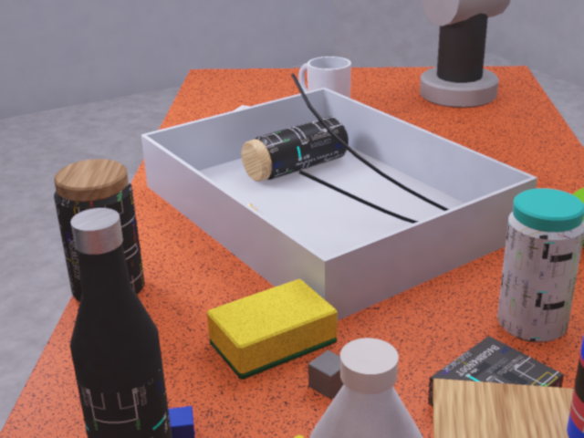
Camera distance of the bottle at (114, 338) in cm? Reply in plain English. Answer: It's 51.8 cm away.
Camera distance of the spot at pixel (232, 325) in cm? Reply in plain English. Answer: It's 72.6 cm away.
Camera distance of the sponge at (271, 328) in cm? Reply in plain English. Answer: It's 72.1 cm away.
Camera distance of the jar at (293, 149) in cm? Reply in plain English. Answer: It's 105.7 cm away.
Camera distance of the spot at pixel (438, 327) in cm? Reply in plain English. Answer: It's 77.9 cm away.
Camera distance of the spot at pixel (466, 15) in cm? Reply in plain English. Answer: It's 125.2 cm away.
